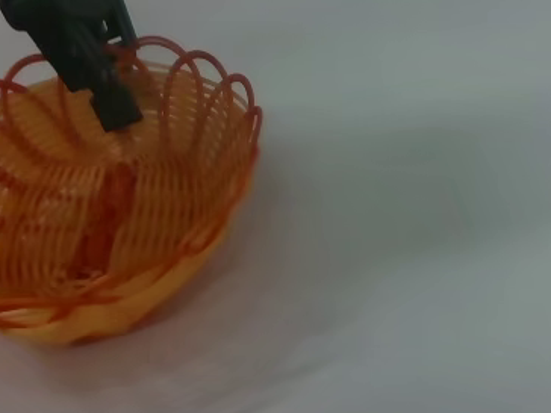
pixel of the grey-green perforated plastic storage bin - Not in the image.
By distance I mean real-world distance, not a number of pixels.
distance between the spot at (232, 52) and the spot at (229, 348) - 25.6 cm.
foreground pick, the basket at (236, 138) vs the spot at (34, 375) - The spot at (34, 375).
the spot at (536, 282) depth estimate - 36.6 cm.
